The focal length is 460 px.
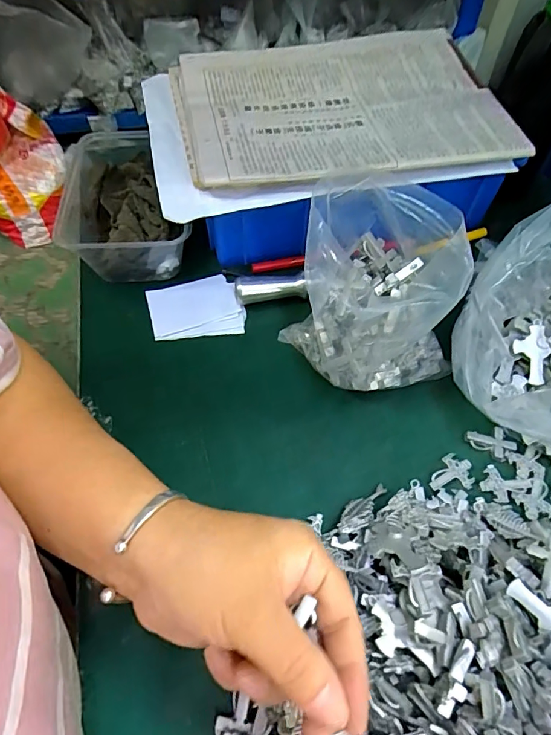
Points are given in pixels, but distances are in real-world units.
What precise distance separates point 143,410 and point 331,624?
21.2cm

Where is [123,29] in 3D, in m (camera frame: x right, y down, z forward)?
(-0.715, -1.591, 2.142)

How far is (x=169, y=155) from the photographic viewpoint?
15.05 inches

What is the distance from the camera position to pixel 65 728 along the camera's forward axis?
0.191 metres

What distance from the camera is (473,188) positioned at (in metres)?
0.396

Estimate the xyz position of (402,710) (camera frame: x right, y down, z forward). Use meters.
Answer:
(0.061, 0.165, 0.219)

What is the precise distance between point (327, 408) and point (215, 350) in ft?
0.349

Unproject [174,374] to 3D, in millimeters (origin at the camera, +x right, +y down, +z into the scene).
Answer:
(-82, 6, 370)

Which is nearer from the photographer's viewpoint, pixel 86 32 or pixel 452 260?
pixel 452 260

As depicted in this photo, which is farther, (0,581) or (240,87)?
(240,87)

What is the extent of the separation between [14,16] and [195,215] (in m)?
2.376

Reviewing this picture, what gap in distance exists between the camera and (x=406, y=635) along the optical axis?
23.9cm

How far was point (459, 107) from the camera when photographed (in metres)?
0.392

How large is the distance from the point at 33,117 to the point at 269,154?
1.877 meters

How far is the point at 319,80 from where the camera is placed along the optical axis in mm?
421

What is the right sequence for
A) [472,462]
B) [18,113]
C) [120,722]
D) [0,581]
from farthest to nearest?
[18,113]
[472,462]
[120,722]
[0,581]

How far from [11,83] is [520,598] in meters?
2.778

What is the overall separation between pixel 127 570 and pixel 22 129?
6.864 ft

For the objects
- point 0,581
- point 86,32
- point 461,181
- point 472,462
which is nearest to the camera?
point 0,581

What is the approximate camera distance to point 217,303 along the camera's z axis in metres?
0.403

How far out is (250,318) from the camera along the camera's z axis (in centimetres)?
40.0

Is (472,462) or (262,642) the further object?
(472,462)

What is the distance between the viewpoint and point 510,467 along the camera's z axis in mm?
323
